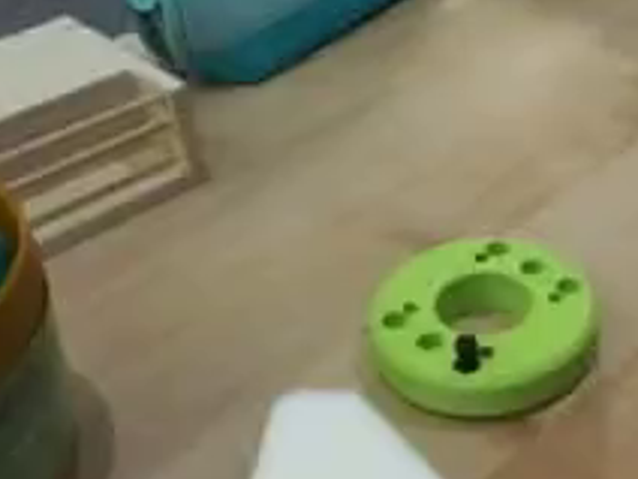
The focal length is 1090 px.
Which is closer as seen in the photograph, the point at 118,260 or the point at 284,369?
the point at 284,369

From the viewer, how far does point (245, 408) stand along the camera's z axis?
421 millimetres

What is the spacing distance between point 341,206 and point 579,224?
0.112 m

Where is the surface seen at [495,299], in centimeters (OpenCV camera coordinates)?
(7.0, 2.4, 43.6)

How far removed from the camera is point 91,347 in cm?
46.3

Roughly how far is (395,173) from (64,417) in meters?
0.217

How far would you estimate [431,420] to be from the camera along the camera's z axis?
0.399 meters

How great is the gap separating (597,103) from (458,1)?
0.156 m

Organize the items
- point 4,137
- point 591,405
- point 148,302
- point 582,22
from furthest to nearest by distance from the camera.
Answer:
point 582,22, point 4,137, point 148,302, point 591,405

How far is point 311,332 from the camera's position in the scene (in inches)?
17.70

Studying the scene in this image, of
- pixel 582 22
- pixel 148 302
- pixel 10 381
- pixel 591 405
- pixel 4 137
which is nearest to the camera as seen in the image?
pixel 10 381

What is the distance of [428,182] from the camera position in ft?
1.732

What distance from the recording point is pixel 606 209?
1.605ft

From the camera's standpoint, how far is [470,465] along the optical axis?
379mm

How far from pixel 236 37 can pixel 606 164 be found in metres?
0.216

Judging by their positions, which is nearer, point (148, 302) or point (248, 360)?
point (248, 360)

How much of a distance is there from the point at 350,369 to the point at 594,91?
0.782 ft

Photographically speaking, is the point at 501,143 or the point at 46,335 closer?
the point at 46,335

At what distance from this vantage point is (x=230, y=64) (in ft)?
2.038

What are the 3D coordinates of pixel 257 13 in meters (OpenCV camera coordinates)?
(-0.031, -0.122, 0.621)

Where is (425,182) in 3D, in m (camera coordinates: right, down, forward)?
(0.051, -0.027, 0.528)

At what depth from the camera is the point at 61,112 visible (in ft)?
1.748

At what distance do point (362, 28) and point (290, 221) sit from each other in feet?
0.651
